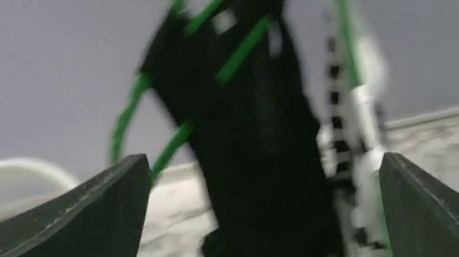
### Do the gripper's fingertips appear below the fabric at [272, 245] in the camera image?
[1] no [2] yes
1

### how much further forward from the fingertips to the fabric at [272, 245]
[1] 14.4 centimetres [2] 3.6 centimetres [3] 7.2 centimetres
1

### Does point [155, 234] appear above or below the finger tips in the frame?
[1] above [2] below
2

